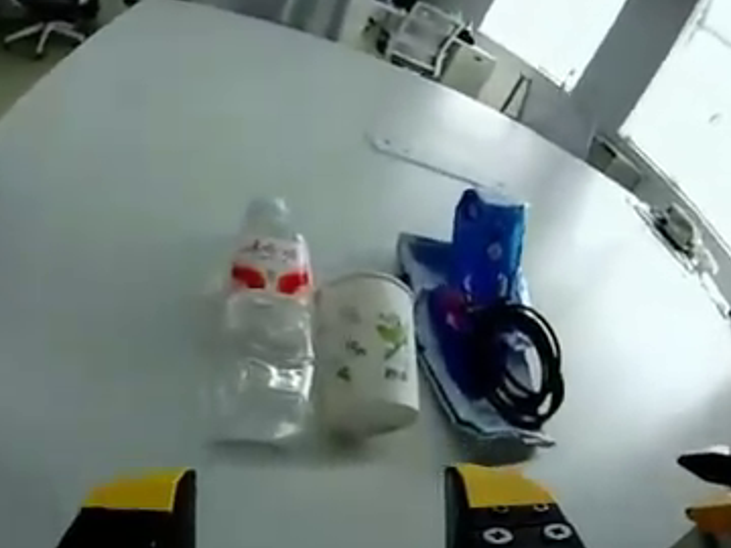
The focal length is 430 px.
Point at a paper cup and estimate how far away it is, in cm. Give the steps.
Location: (364, 309)
Edges: (363, 272), (369, 435)
Size in the image = √((369 − 363)² + (435 − 272)²) = 163 px
Physical size ≈ 9.5 cm
Distance from the camera = focal length × physical size / size in the image = 430 × 9.5 / 163 = 25.1 cm
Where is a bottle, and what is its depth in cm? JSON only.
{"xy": [264, 374], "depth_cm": 24.7}
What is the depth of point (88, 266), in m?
0.255
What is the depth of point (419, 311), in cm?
34.0
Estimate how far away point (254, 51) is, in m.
0.687
